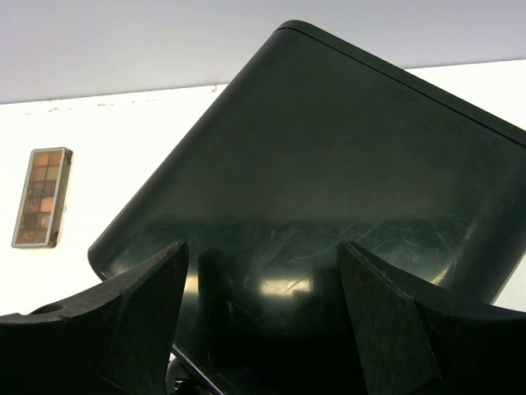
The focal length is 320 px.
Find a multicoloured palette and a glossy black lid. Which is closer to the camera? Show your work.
Multicoloured palette: at (48, 170), depth ≈ 40.7 cm
Glossy black lid: at (325, 147), depth ≈ 16.9 cm
Comparison: 16.9 < 40.7
Answer: glossy black lid
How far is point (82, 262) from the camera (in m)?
0.37
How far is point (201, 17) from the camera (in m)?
0.32
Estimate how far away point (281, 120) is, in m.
0.18
